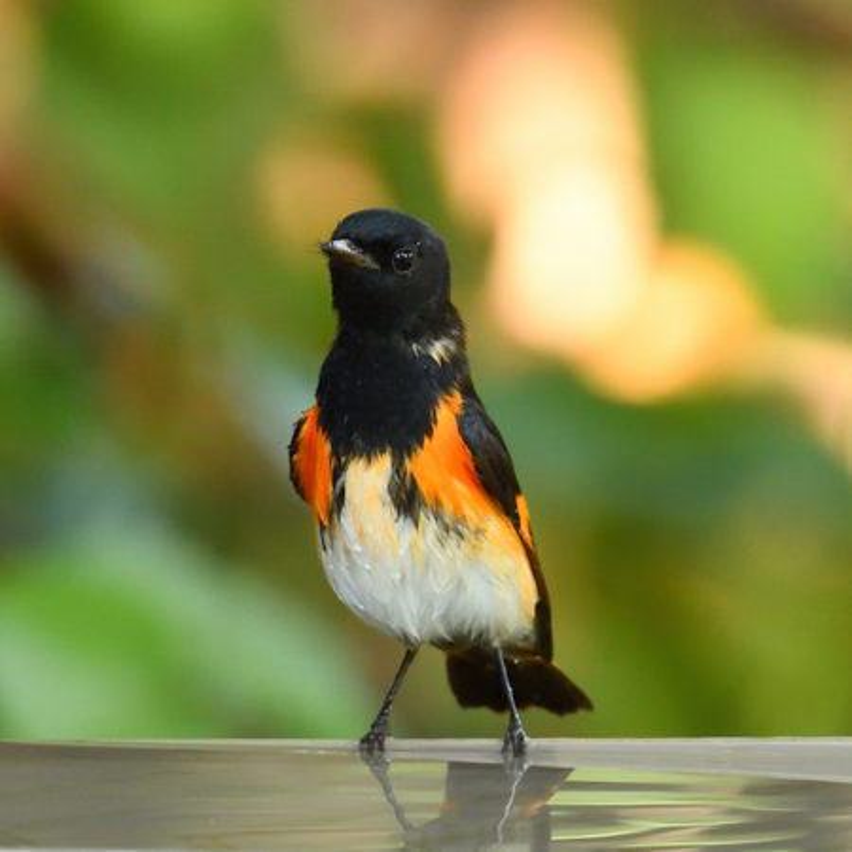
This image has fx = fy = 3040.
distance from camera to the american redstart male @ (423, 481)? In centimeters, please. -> Seen from the camera, the american redstart male @ (423, 481) lies at a depth of 51.8 centimetres.
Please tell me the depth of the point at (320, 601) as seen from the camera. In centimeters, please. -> From the viewpoint of this photo, the point at (320, 601) is 70.8 centimetres away.
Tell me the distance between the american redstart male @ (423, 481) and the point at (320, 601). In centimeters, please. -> In the real scene, the american redstart male @ (423, 481) and the point at (320, 601) are separated by 19.4 centimetres, point to point.
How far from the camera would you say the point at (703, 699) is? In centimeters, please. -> The point at (703, 699) is at a depth of 67.7 centimetres.
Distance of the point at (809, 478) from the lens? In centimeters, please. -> From the viewpoint of this photo, the point at (809, 478) is 72.5 centimetres away.
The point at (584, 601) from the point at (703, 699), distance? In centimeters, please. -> The straight-line distance between the point at (584, 601) and the point at (703, 699) is 3.6 centimetres.
